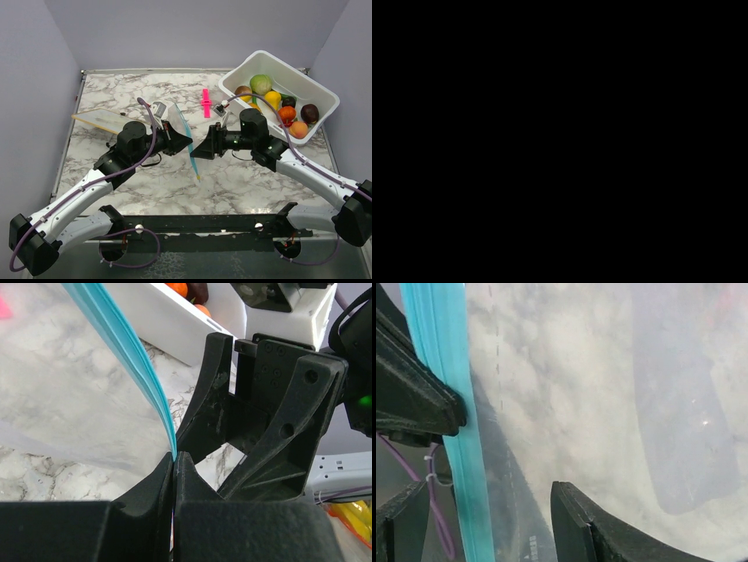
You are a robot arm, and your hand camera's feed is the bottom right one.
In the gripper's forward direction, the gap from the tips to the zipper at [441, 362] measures 1.1 cm.
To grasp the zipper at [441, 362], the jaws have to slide left.
